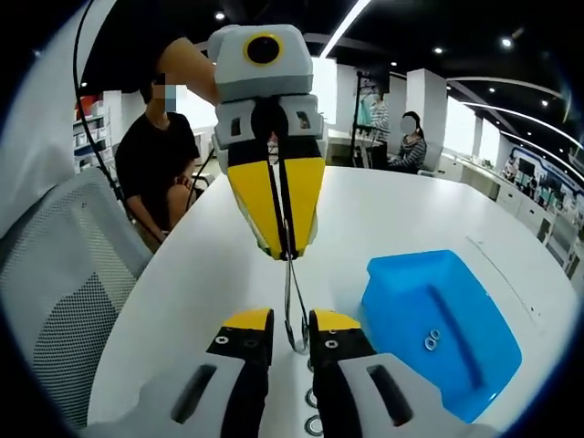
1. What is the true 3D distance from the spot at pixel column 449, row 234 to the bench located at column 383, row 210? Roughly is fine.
6 in
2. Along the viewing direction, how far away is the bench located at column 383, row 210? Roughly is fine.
14 in
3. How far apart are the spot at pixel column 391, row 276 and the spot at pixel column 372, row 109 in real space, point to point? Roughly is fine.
72 in
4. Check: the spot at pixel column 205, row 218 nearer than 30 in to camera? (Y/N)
Y
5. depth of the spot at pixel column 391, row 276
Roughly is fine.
6 in
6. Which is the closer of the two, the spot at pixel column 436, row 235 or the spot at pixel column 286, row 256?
The spot at pixel column 286, row 256
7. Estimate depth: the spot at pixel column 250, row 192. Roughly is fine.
3 in
